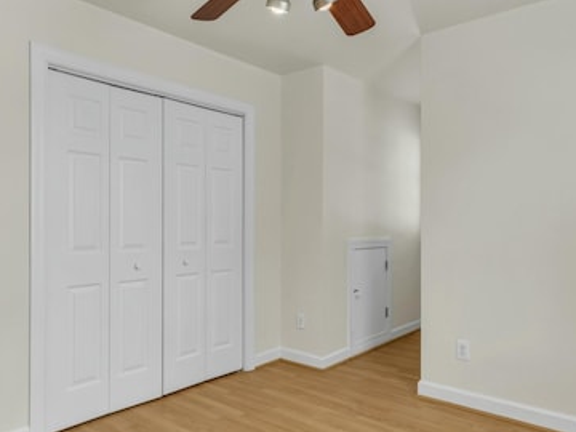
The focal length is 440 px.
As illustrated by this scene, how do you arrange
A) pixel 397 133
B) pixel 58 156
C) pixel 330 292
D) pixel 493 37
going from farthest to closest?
pixel 397 133 > pixel 330 292 > pixel 493 37 > pixel 58 156

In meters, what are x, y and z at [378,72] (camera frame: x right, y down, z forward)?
(0.75, -1.20, 3.85)

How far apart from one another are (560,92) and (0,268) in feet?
10.4

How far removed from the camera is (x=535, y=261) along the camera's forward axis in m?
2.69

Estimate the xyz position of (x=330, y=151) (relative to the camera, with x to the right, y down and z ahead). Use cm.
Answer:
(34, -52, 370)

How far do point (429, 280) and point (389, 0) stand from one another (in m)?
1.77

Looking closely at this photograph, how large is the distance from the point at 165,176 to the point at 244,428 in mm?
1664

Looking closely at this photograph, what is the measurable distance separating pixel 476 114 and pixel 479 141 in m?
0.18

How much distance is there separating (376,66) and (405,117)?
120 centimetres

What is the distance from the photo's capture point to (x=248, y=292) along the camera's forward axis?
3559 millimetres

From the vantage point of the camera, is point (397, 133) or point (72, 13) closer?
point (72, 13)

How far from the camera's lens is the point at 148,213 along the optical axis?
9.40 ft

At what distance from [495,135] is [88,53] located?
2.48m

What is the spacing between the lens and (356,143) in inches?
158

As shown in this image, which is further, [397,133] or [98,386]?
[397,133]

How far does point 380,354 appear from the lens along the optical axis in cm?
400

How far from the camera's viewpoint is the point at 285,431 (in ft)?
8.10

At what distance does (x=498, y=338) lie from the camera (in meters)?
2.79

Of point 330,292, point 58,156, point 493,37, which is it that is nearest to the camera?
point 58,156

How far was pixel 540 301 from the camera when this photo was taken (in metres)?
2.66

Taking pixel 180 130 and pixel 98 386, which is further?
pixel 180 130

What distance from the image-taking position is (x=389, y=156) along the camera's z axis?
447cm

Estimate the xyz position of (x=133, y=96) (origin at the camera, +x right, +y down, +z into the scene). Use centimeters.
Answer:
(-98, -75, 281)
